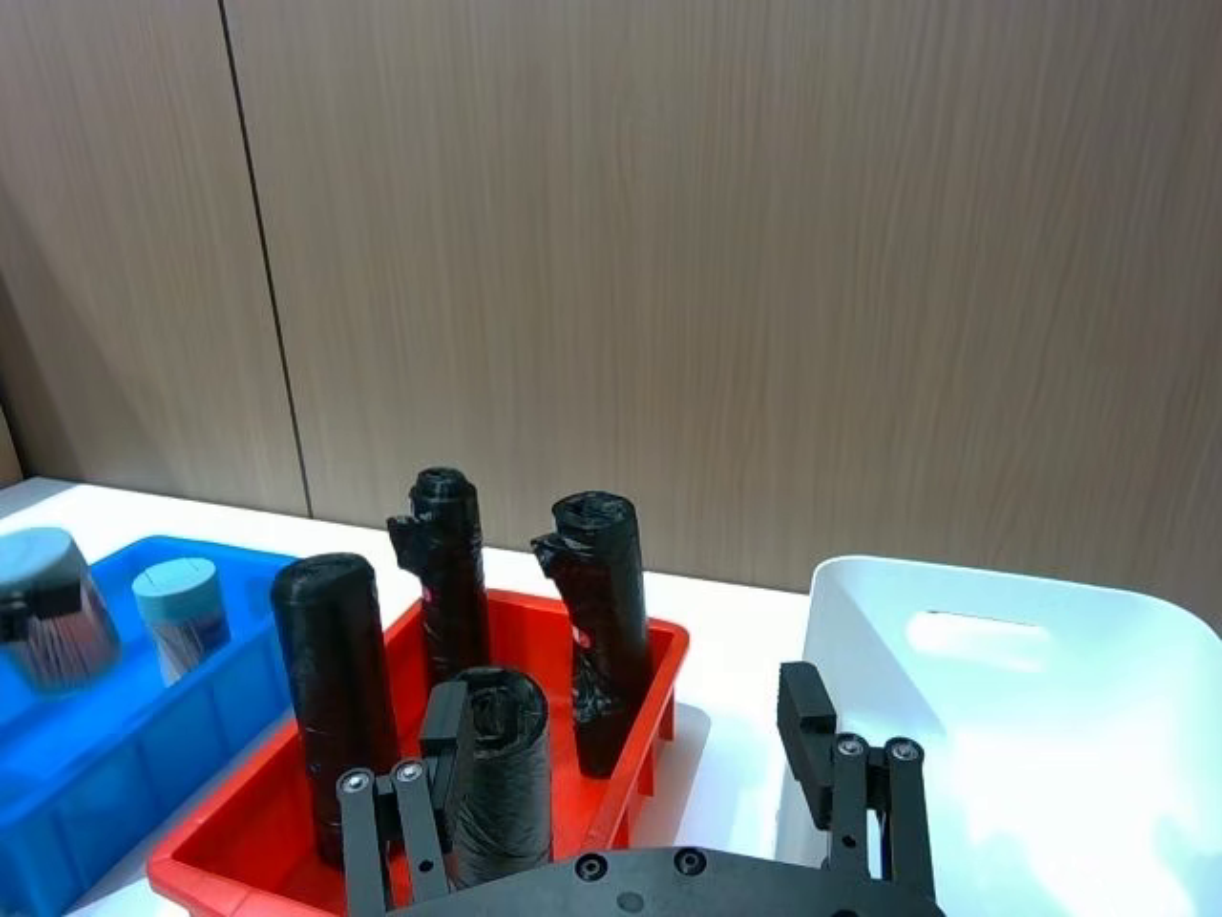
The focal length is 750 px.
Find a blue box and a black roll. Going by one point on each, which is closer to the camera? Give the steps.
Blue box: pixel (104, 759), depth ~ 36.1 cm
Black roll: pixel (325, 597), depth ~ 32.6 cm
Compare the depths: 32.6 < 36.1
Closer to the camera: black roll
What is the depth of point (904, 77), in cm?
47.7
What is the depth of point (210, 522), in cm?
75.2
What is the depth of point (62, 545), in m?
0.375
